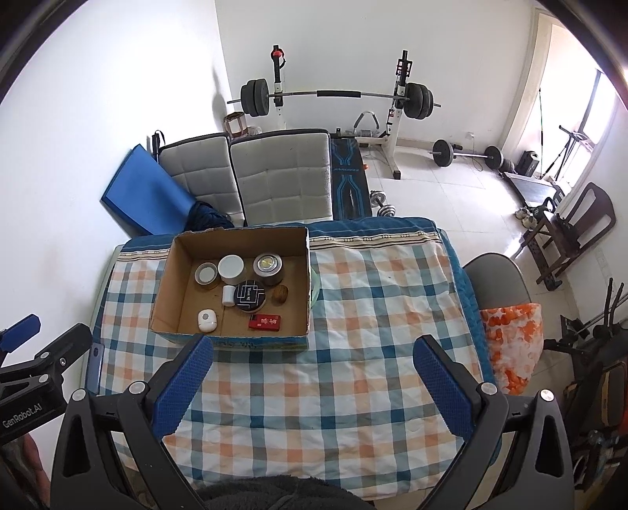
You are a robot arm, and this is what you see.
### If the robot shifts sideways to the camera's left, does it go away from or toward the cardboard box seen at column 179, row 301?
toward

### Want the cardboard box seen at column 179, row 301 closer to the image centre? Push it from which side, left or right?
left

